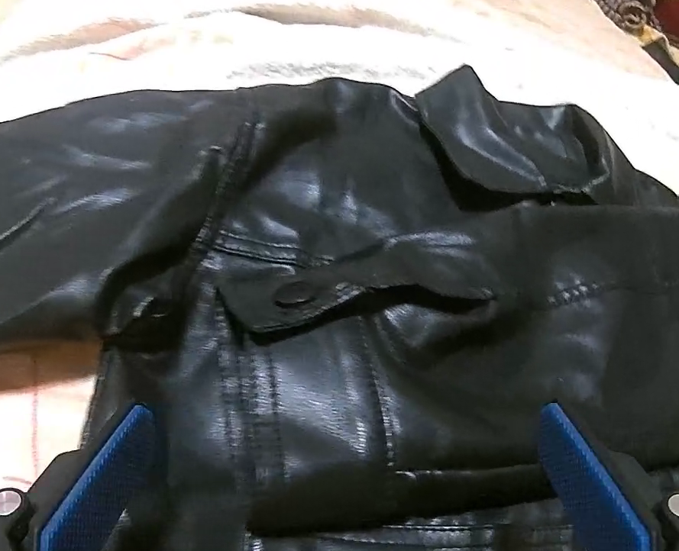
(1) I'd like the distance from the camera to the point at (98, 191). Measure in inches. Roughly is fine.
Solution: 8 in
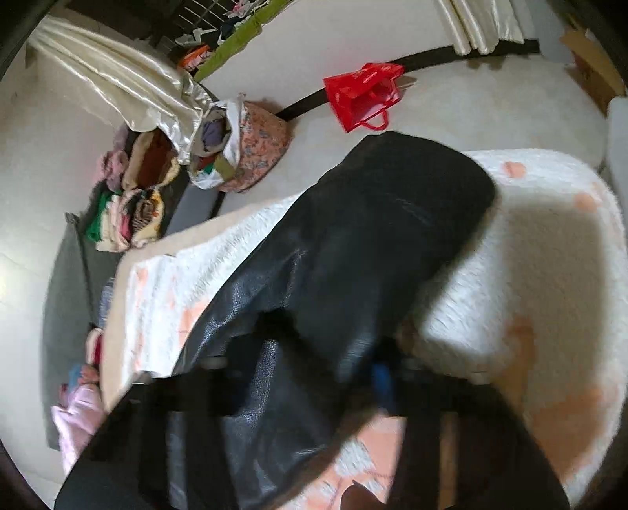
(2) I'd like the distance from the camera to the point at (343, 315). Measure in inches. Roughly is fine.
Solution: 4 in
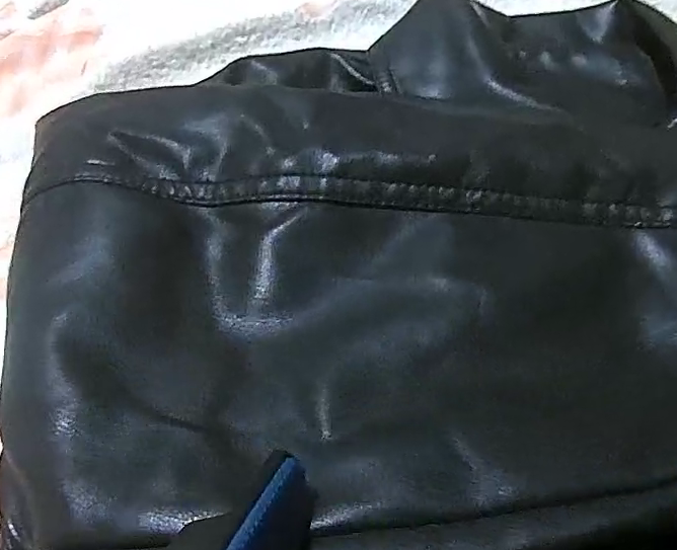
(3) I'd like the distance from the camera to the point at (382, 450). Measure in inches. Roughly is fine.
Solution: 5 in
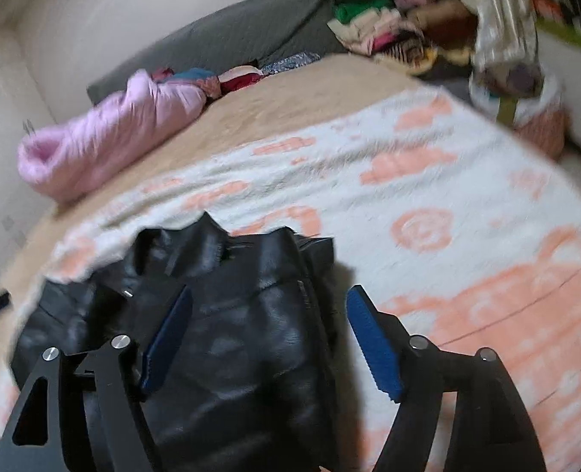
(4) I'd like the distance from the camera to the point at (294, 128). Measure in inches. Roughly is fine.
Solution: 23 in
